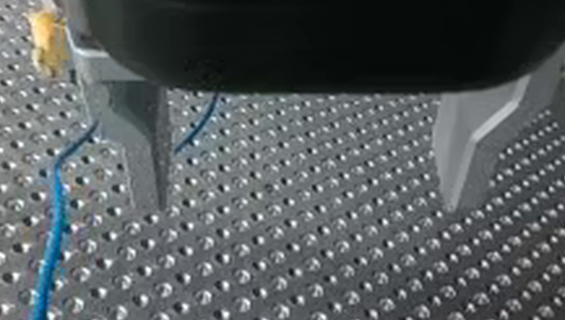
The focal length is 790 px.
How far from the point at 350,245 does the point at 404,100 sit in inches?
8.11

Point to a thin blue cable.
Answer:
[50,266]

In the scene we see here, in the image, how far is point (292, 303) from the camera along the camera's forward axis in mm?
406

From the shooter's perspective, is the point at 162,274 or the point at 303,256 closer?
the point at 162,274

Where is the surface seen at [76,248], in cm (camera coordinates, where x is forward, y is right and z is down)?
(39.1, -10.2, 4.4)

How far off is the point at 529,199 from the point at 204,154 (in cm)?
23.6

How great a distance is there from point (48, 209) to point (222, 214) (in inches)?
3.80

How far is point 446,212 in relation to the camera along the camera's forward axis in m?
0.519

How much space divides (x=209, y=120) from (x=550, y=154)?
28.1 cm

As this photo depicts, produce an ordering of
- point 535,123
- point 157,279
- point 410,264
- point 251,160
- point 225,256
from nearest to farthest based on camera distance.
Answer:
1. point 157,279
2. point 225,256
3. point 410,264
4. point 251,160
5. point 535,123

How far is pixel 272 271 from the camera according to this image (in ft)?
1.381

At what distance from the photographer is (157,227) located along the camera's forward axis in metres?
0.420

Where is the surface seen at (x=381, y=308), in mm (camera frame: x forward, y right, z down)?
(425, 52, 79)

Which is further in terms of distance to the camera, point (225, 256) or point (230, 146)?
point (230, 146)

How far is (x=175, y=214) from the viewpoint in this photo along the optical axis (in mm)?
439

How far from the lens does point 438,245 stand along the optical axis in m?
0.487

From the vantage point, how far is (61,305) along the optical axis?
0.358m

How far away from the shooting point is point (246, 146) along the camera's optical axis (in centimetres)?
51.0
